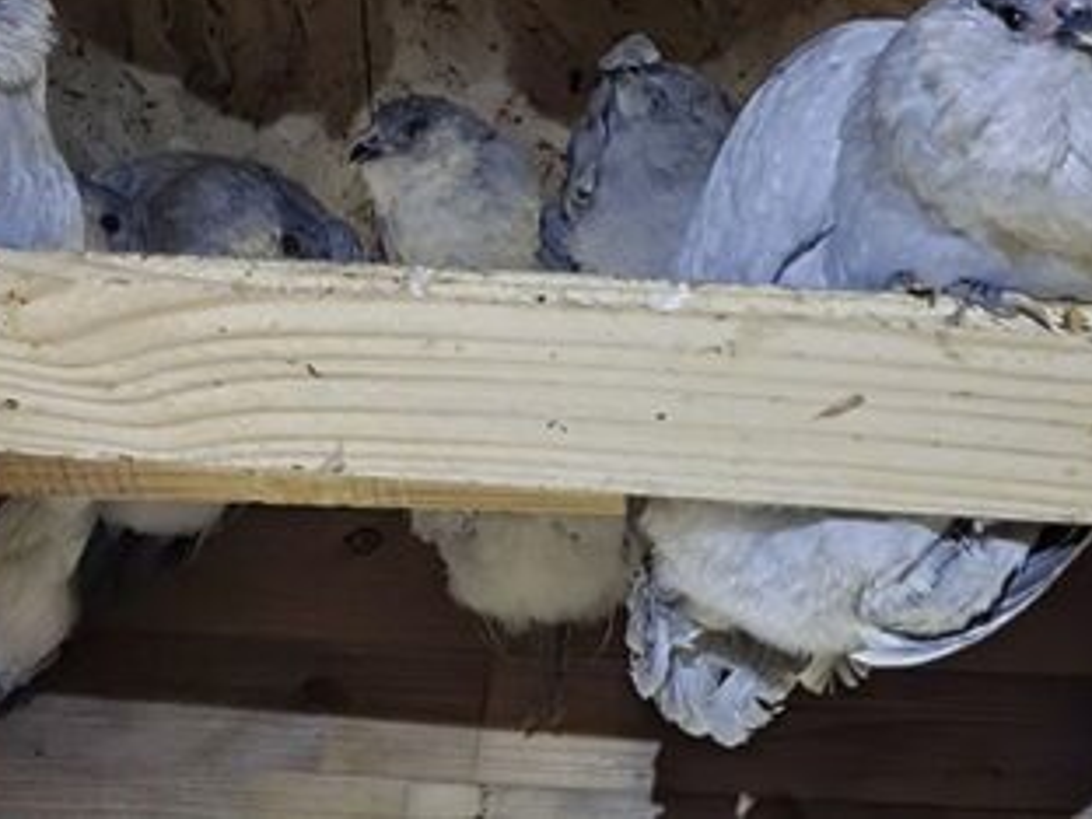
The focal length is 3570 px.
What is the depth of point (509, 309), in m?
1.366
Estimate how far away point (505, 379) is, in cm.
137.7
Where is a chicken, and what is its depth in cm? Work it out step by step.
Pixel: (484, 229)
Opposite edges: (421, 96), (547, 621)
Size in the image = √((547 - 421)² + (621 - 96)²) = 540 px
Physical size ≈ 27.6 cm
Distance = focal length × physical size / size in the image = 3570 × 27.6 / 540 = 182.5 cm
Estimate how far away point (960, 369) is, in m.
1.340
